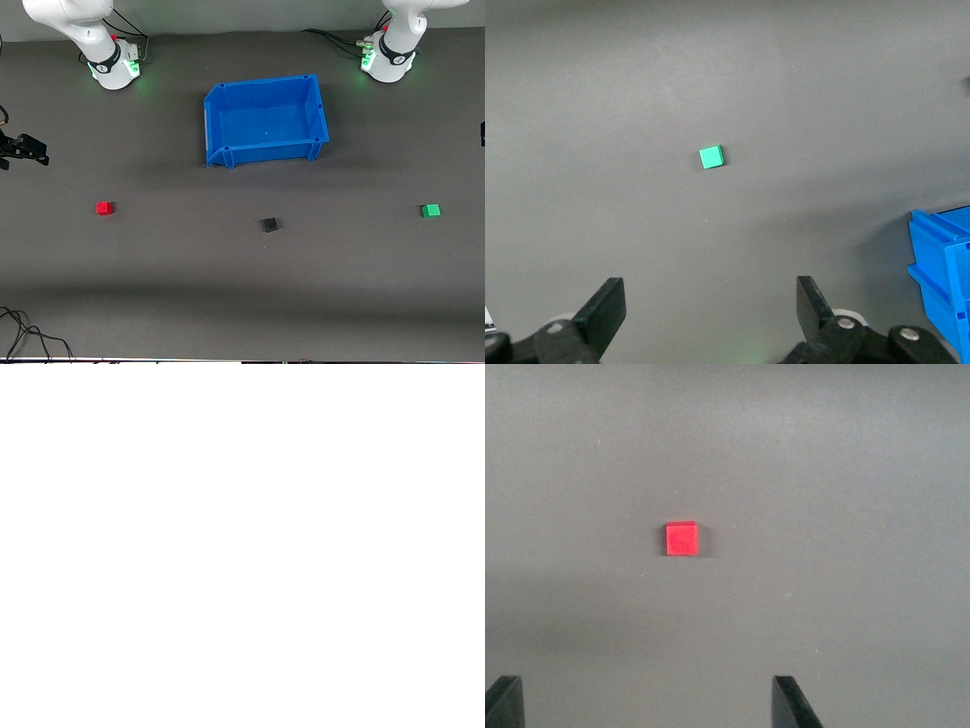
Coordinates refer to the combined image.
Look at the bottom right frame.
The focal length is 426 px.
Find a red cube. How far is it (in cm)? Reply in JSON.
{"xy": [683, 539], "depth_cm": 50.8}
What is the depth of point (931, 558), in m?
0.53
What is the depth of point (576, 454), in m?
0.53
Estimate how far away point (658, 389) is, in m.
0.51
